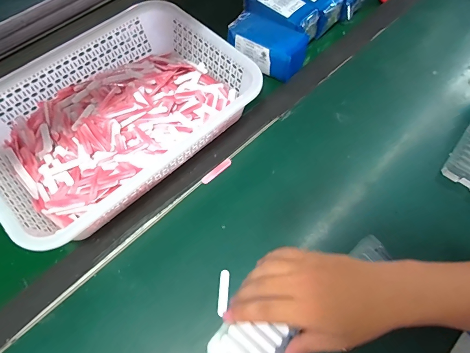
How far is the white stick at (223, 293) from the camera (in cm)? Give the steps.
Edge pixels: (225, 269), (221, 317)
Actual size ≈ 5.7 cm
Apparent size = √((225 - 221)² + (317 - 269)²) = 48 px
Focal length ≈ 320 px
Distance from the camera = focal length × actual size / apparent size = 320 × 5.7 / 48 = 38.0 cm
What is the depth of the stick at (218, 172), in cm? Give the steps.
Edge pixels: (202, 183), (231, 159)
Actual size ≈ 5.4 cm
Apparent size = √((231 - 202)² + (183 - 159)²) = 38 px
Distance from the camera = focal length × actual size / apparent size = 320 × 5.4 / 38 = 45.5 cm
